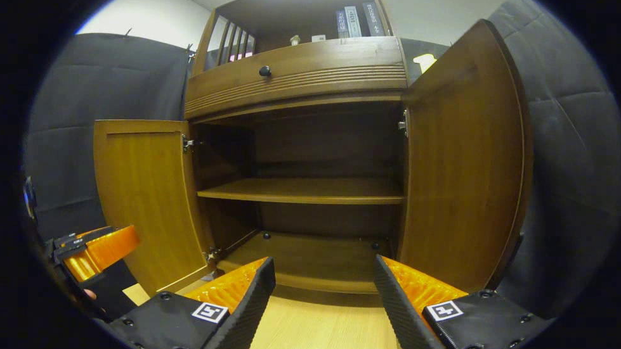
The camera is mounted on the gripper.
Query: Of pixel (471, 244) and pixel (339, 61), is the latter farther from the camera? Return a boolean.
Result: true
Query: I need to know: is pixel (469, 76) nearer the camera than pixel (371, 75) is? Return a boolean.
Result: true
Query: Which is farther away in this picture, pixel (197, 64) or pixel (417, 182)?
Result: pixel (197, 64)
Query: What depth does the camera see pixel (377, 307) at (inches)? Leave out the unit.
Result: 16.9
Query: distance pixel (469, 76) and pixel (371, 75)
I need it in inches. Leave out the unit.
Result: 10.0
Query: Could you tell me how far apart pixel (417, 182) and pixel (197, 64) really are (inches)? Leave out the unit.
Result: 27.3
